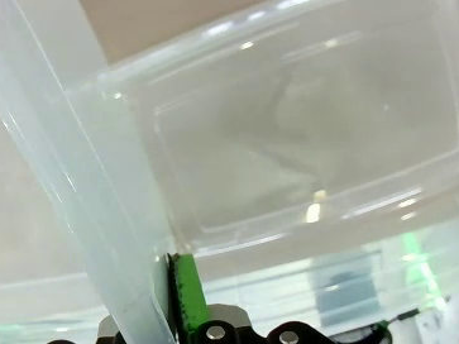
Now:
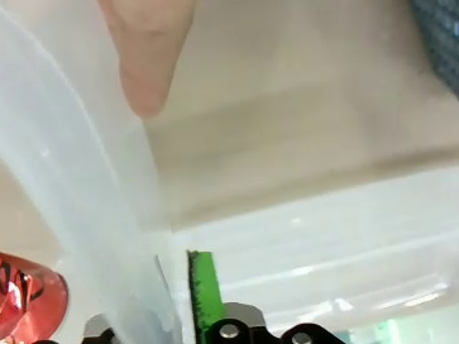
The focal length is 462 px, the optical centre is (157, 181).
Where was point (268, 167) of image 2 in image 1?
out of view
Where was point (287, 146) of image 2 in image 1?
out of view
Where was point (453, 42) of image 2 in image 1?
out of view
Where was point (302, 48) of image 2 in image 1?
out of view
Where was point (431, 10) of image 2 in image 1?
out of view
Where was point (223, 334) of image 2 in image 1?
on the gripper
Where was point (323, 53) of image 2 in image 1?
out of view
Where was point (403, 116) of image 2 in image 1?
out of view
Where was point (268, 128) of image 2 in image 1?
out of view
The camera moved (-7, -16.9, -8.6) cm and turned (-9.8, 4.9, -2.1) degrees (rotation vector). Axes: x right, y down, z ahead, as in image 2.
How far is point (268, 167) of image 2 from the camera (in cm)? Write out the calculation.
Match in image 1: out of view, so can't triangulate
Estimated depth ~ 35.9 cm
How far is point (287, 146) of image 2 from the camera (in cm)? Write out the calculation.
Match in image 1: out of view, so can't triangulate
Estimated depth ~ 34.7 cm
